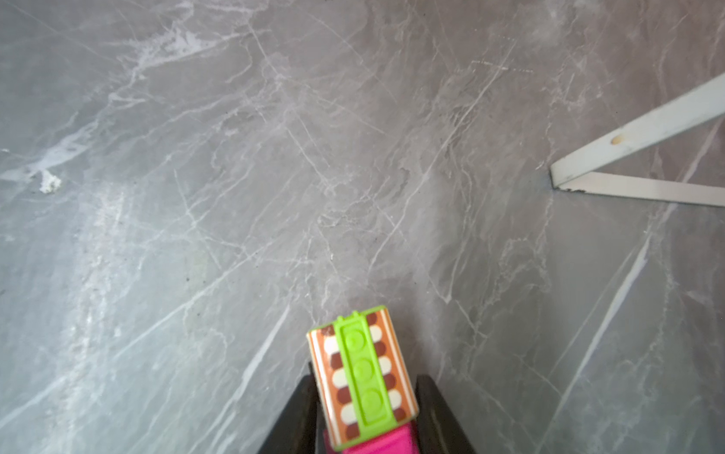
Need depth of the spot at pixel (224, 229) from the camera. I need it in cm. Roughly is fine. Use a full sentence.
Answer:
The depth of the spot at pixel (224, 229) is 11 centimeters.
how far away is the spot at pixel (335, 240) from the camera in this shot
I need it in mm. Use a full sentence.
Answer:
The camera is separated from the spot at pixel (335, 240) by 120 millimeters.
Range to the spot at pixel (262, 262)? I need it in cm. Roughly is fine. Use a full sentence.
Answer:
The spot at pixel (262, 262) has a depth from the camera of 11 centimeters.
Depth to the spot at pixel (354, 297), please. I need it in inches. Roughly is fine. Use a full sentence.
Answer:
The camera sees the spot at pixel (354, 297) at a depth of 5 inches.
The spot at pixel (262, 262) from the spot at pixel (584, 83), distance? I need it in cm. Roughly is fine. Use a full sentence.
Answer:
The spot at pixel (262, 262) and the spot at pixel (584, 83) are 21 centimeters apart.
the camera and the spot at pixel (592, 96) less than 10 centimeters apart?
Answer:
No
